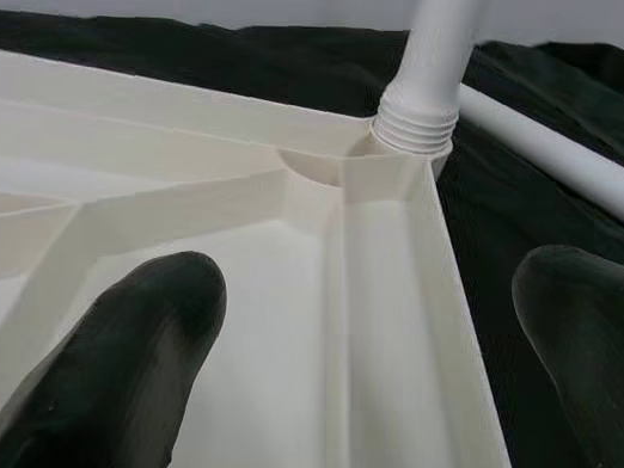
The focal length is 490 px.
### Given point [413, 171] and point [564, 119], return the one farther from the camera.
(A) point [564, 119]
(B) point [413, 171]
A

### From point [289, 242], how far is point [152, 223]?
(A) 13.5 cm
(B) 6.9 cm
B

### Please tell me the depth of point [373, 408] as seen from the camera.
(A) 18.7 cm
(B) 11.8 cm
A

